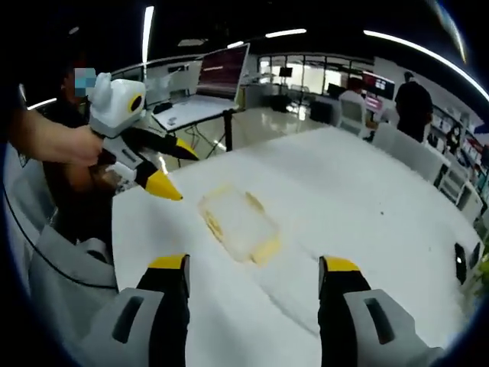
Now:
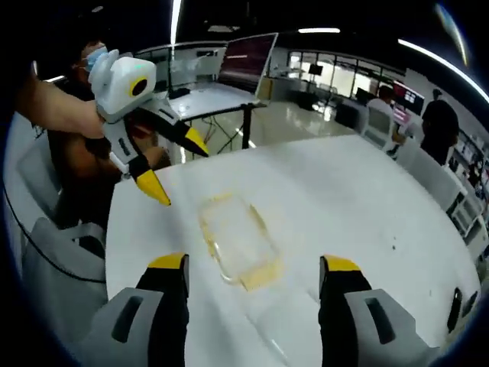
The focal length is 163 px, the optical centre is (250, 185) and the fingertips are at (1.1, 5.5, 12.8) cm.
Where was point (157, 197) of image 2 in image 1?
[167, 194]
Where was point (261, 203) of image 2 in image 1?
[256, 191]
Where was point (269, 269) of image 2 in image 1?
[272, 243]
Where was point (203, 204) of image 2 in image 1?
[203, 198]
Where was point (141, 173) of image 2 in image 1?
[150, 175]
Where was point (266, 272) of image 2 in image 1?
[270, 246]
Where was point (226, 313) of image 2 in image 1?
[238, 288]
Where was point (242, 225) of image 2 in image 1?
[242, 210]
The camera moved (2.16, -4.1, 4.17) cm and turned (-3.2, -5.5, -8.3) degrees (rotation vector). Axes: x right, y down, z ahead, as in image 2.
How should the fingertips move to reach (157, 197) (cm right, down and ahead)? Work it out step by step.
In image 1: (167, 194)
Lens distortion: too large to triangulate
Estimated depth ~ 16.2 cm
Right of the camera ~ -10.6 cm
Down from the camera ~ 1.3 cm
Offset = (right, down, depth) - fingertips = (-10.6, 1.3, 16.2) - (1.1, 5.5, 12.8) = (-11.7, -4.2, 3.4) cm
Would the fingertips close on that exact spot? no
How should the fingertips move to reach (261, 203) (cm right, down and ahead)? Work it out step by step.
In image 1: (256, 191)
Lens distortion: small
Without the rotation = (256, 191) rotated by (3.2, 5.5, 8.3) degrees = (271, 184)
Parallax in y = 184 - 203 = -19 px
Pixels from centre = 184 - 185 = -1 px
Depth = (focal length * move down - pixels from centre * move ahead) / parallax = (163 * (-4.1) - (-1) * 4.17) / (-19) = (-668.3 - (-4.17)) / (-19) = -664.13 / (-19) = 35.0 cm
Right of the camera = (x - centre x) * depth / focal length = (261 - 250) * 35.0 / 163 = 2.4 cm
Down from the camera = (y - centre y) * depth / focal length = (203 - 185) * 35.0 / 163 = 3.9 cm
Offset = (right, down, depth) - fingertips = (2.4, 3.9, 35.0) - (1.1, 5.5, 12.8) = (1.3, -1.6, 22.2) cm
Would the fingertips close on that exact spot? no
